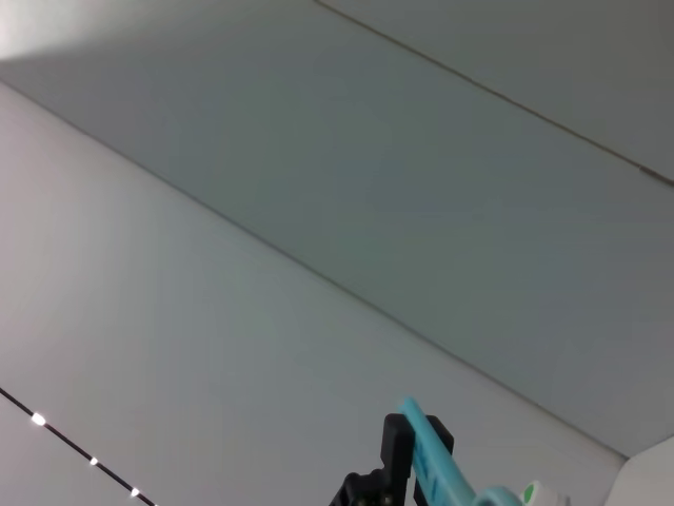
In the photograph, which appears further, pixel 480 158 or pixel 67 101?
pixel 67 101

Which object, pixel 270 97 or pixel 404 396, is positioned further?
pixel 404 396

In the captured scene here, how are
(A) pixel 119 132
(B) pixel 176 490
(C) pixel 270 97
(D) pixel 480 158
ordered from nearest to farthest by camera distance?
(D) pixel 480 158 → (C) pixel 270 97 → (B) pixel 176 490 → (A) pixel 119 132

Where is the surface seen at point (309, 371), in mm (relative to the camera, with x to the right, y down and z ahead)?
(-45, 152, 826)

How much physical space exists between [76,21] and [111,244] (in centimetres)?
29.8

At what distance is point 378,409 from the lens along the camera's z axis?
805 millimetres

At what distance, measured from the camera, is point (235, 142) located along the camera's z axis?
761 millimetres

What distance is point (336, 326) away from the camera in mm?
852

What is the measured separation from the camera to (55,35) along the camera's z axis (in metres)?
0.823

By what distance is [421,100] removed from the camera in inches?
21.59

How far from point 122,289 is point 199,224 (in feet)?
0.455

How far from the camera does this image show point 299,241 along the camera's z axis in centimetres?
84.4

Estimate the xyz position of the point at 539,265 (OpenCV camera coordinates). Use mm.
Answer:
(187, 10, 613)

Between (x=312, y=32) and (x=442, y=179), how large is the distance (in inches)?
7.03

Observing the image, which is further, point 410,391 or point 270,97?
point 410,391

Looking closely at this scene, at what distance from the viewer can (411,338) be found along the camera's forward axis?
0.844m

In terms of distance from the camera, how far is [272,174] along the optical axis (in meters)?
0.765

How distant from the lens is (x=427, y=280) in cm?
74.0

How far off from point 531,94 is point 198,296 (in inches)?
21.53

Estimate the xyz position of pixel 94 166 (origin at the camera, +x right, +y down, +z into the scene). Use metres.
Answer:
(-0.376, -0.133, 0.966)

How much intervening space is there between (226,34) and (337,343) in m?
0.409

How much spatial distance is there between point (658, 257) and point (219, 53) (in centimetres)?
45.7

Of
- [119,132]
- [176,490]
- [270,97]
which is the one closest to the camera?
[270,97]
